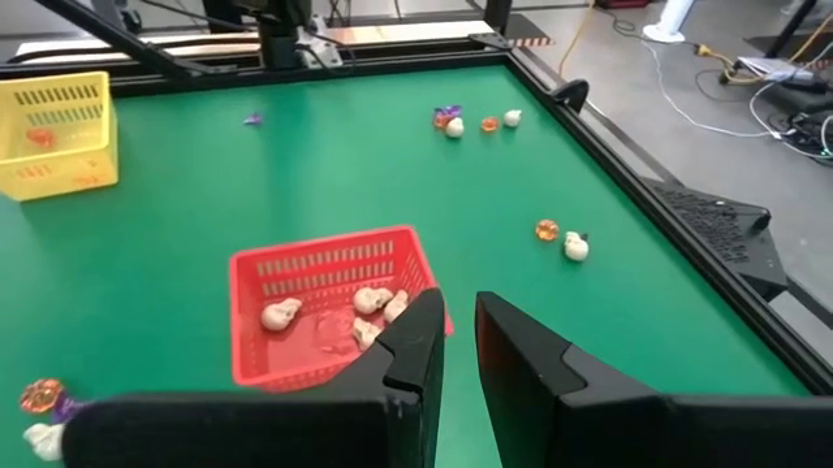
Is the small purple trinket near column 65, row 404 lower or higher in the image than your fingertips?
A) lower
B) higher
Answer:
A) lower
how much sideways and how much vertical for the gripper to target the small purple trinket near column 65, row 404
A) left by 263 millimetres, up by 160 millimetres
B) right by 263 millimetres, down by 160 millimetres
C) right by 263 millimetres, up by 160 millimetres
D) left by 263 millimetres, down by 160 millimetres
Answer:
D) left by 263 millimetres, down by 160 millimetres
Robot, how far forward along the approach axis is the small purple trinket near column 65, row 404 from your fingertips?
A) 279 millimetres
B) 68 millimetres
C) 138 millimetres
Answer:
C) 138 millimetres
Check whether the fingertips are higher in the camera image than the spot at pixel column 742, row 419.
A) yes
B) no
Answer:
A) yes
